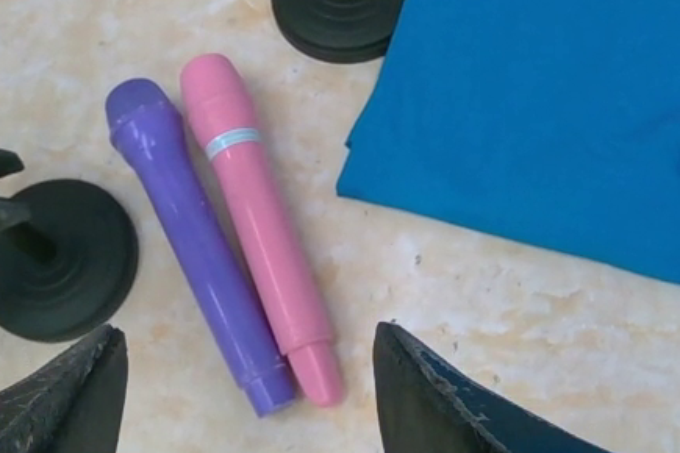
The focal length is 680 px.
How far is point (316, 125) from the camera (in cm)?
45.6
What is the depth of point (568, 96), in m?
0.411
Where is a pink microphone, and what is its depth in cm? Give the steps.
Position in the image: (219, 105)
Edges: (200, 56), (325, 405)
Apparent size = √((325 - 200)² + (405 - 56)²) = 371 px
Real size ≈ 23.3 cm
Distance = focal length · real size / apparent size = 680 · 23.3 / 371 = 42.7 cm
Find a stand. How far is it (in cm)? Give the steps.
Position in the image: (53, 266)
Edges: (8, 330), (108, 196)
Apparent size = √((108 - 8)² + (330 - 196)²) = 167 px
Real size ≈ 10.9 cm
Distance = focal length · real size / apparent size = 680 · 10.9 / 167 = 44.4 cm
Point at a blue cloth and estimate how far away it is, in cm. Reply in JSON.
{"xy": [577, 125], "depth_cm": 40.4}
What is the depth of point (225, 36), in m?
0.491
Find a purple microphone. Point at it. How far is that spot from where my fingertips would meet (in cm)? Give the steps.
Where the fingertips would meet: at (249, 337), depth ≈ 14.9 cm
Purple microphone: at (144, 121), depth ≈ 42.8 cm
Forward = object depth - fingertip depth = 42.8 - 14.9 = 27.9 cm
Right of the fingertips ≈ -7.4 cm
Down from the fingertips ≈ -9.8 cm
Distance = √(forward² + right² + down²) = √(27.9² + (-7.4)² + (-9.8)²) = 30.5 cm
